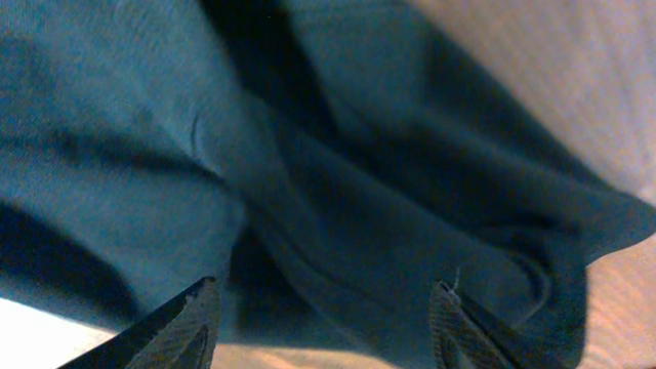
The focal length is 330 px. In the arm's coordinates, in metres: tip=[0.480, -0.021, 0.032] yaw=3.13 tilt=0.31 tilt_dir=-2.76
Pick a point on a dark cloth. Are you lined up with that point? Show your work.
Dark cloth: at (338, 185)
Going straight down, the gripper lands at: (295, 240)
Offset right in the image ~ 0.018 m
Offset up in the image ~ 0.021 m
Image right, in the arm's axes = (cos(yaw), sin(yaw)) = (cos(3.13), sin(3.13)) = (-1.000, 0.012)
Image up, in the arm's axes = (-sin(yaw), cos(yaw)) = (-0.012, -1.000)
Move = offset right * image right + offset up * image up = 0.018 * (-1.000, 0.012) + 0.021 * (-0.012, -1.000) = (-0.018, -0.021) m
Target = tip + move = (0.480, -0.021) + (-0.018, -0.021) = (0.462, -0.042) m
Distance to move = sqrt((-0.018)**2 + (-0.021)**2) = 0.028 m
Lined up (within 0.02 m)? 0.028 >= 0.02, so no
